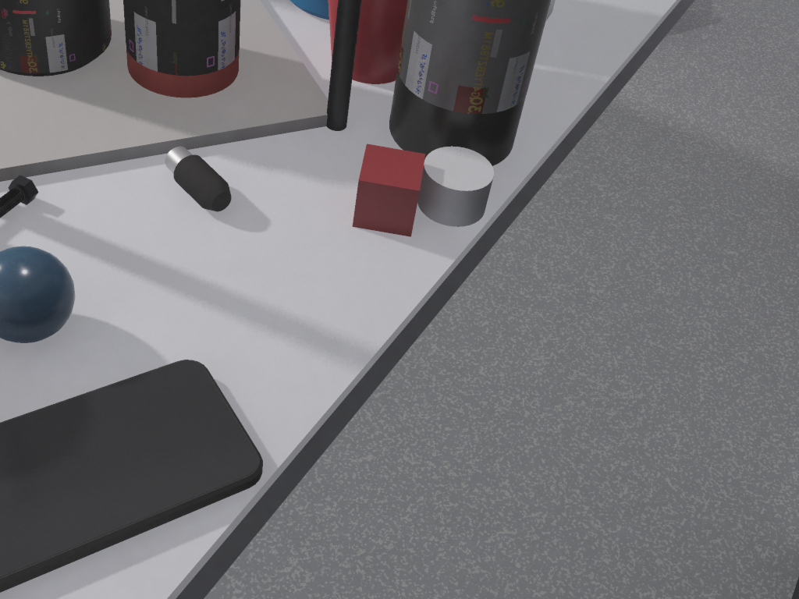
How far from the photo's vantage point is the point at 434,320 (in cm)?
144.1

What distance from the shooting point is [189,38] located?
57.2 centimetres

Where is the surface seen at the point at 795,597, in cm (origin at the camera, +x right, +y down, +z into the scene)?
(45.2, 34.1, 118.2)

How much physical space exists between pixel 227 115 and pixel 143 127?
4.8 cm

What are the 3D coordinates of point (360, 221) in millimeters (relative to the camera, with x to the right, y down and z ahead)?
(-21, -41, 548)

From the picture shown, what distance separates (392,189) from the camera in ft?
1.743

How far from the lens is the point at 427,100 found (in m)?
0.571

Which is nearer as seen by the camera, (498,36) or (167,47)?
(498,36)

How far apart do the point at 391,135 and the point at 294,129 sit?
0.188 feet

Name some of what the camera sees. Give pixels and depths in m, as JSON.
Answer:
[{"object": "cube", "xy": [388, 189], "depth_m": 0.531}, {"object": "plug", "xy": [198, 179], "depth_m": 0.536}]

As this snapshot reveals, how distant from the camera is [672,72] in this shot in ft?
6.544

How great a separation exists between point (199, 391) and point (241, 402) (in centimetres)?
2.0

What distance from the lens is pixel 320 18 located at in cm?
69.6

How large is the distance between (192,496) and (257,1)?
386mm

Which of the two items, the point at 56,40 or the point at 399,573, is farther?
the point at 399,573

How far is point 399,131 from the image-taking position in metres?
0.601

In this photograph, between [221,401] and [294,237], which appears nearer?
[221,401]

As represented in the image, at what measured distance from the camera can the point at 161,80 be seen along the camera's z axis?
0.591 meters
